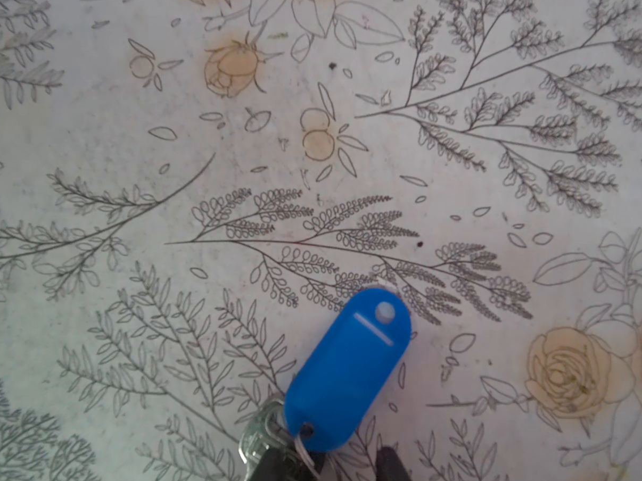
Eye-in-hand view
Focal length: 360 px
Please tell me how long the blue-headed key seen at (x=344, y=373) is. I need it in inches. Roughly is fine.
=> Maybe 2 inches.
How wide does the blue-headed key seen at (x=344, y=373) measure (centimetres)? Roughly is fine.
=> 2 centimetres
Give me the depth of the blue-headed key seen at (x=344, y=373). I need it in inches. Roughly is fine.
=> The blue-headed key seen at (x=344, y=373) sits about 4 inches away.
